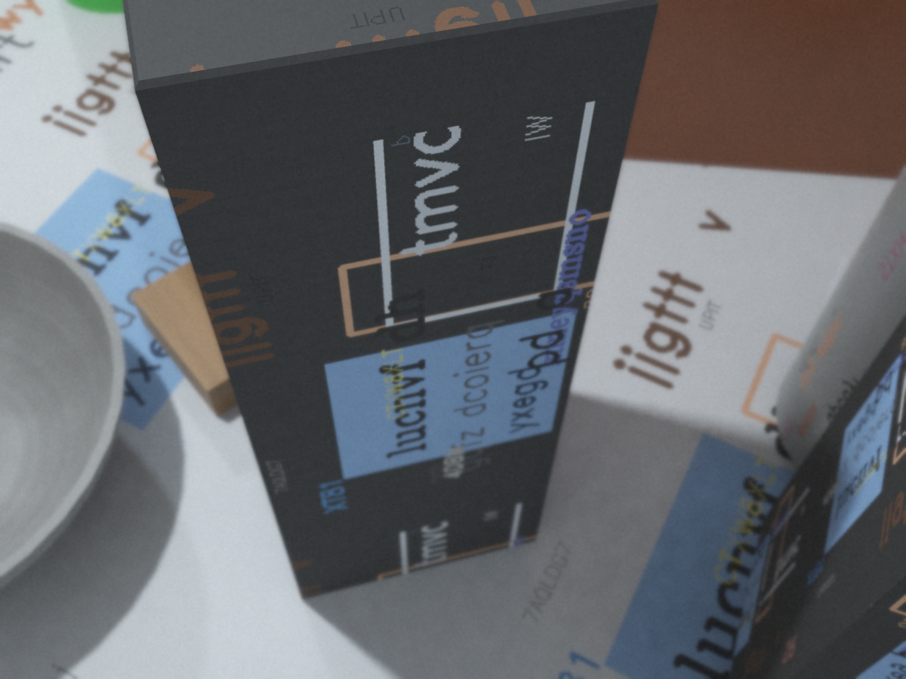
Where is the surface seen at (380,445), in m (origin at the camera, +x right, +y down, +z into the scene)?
(-0.016, 0.023, 0.219)

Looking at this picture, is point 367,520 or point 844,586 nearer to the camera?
point 844,586

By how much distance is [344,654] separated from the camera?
0.276m

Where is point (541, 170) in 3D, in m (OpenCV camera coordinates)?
(0.014, -0.027, 0.157)

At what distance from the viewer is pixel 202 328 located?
1.031 ft

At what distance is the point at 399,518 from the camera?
0.254 meters

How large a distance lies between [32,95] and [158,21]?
297 mm

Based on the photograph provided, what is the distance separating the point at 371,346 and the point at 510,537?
0.391 ft

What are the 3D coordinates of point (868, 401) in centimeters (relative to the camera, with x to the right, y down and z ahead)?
(9.0, 1.3, 21.6)

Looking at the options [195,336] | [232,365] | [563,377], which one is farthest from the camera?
[195,336]

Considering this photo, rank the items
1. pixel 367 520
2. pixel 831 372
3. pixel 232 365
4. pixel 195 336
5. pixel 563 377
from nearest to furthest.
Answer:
pixel 232 365
pixel 563 377
pixel 367 520
pixel 831 372
pixel 195 336

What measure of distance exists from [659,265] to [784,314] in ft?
0.148

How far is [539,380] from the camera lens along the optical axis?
213 mm

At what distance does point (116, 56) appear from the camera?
406mm

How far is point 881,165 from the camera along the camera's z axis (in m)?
0.371

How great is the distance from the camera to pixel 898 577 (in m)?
0.160

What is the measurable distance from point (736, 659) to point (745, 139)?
18.8 centimetres

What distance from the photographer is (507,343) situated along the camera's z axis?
19.7cm

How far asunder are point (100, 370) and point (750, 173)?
0.242 m

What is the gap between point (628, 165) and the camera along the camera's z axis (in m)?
0.378

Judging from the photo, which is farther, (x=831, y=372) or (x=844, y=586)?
(x=831, y=372)

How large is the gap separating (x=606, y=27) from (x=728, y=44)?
0.704 ft
